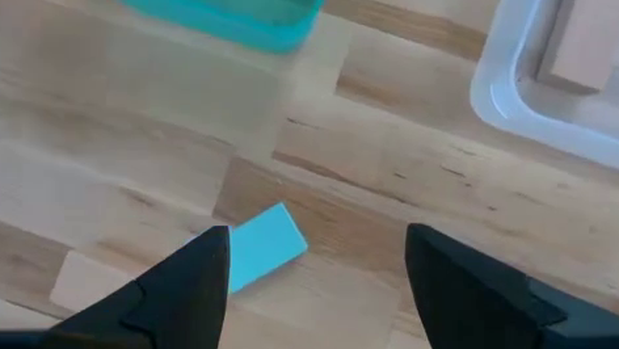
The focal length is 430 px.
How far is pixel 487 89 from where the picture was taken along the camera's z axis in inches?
10.03

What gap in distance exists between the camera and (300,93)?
0.252 meters

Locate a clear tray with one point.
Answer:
[589,102]

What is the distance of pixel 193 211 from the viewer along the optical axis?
0.250 metres

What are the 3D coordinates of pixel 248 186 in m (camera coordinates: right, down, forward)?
(-0.036, 0.007, 0.251)

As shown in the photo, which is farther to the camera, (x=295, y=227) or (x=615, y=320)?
(x=295, y=227)

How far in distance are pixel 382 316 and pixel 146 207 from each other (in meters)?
0.153

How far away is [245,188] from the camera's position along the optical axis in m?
0.251

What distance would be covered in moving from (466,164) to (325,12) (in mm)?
122

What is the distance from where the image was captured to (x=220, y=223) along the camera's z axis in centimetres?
25.0

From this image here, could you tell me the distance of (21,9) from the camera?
0.249 metres

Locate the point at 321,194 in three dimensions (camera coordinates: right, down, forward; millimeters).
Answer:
(7, 12, 252)

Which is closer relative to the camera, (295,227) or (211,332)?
(211,332)

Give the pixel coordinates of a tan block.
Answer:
[589,22]

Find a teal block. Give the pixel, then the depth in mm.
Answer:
(253, 248), 235 mm

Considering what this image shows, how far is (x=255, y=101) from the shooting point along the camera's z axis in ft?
0.825

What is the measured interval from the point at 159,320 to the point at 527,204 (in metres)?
0.244

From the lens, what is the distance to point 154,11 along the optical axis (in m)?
0.251

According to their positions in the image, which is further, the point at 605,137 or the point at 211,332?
the point at 605,137

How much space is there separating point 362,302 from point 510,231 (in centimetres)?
9.5
